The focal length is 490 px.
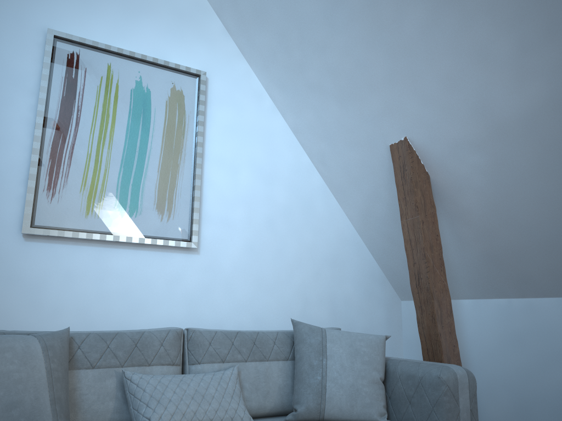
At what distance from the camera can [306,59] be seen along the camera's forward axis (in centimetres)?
307

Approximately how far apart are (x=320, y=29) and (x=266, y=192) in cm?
112

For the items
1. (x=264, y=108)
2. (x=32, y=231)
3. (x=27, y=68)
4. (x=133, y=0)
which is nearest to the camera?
(x=32, y=231)

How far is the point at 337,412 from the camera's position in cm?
223

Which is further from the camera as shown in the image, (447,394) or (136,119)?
(136,119)

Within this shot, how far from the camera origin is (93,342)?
81.2 inches

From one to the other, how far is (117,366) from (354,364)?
42.7 inches

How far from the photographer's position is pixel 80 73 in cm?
283

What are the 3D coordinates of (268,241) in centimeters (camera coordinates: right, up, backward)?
(-8, -21, -331)

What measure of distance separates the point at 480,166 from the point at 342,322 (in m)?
1.50

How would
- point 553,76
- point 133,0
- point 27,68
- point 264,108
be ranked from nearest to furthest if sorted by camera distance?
point 553,76, point 27,68, point 133,0, point 264,108

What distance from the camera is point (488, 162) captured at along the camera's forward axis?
8.52 feet

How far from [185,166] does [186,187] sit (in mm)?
134

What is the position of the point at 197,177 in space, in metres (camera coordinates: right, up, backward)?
(-0.53, 0.21, -3.08)

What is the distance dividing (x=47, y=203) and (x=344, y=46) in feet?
6.14

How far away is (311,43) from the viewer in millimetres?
2970

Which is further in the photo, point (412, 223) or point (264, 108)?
point (264, 108)

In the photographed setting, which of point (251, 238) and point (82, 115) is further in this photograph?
point (251, 238)

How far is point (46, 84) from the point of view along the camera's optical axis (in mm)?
2717

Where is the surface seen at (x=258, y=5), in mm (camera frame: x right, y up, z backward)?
(-141, 1302, -3091)

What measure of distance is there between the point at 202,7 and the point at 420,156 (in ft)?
5.95

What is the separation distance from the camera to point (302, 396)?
2.27 metres

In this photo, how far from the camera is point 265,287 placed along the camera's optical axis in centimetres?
324
